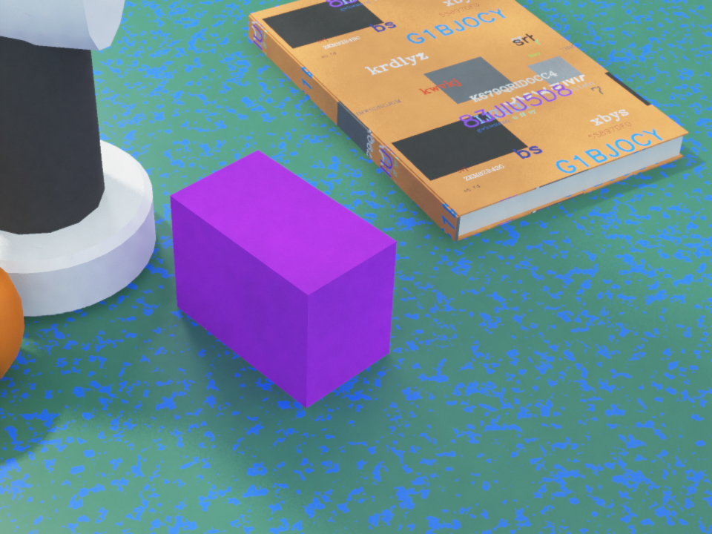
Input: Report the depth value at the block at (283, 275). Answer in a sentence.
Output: The block at (283, 275) sits about 60.8 cm away.
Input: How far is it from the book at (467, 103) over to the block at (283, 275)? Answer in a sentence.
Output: The distance is about 24.0 cm.
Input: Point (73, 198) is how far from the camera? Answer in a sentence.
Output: That's 67.3 cm.
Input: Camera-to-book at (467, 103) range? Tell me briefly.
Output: Maybe 80.6 cm.
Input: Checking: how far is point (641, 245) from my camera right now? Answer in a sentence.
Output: I'd say 74.1 cm.
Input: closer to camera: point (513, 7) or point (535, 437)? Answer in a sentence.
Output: Pretty sure it's point (535, 437).
